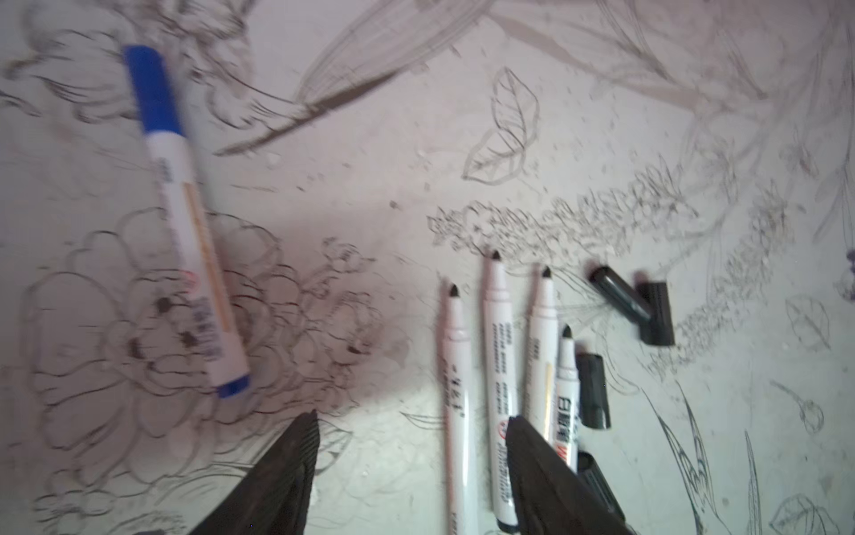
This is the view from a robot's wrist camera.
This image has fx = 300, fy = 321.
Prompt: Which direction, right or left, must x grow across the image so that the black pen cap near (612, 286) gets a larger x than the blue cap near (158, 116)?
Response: right

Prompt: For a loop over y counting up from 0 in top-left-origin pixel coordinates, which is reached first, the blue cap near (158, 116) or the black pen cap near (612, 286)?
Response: the blue cap

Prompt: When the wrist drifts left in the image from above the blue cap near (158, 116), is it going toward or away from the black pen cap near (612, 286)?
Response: away from

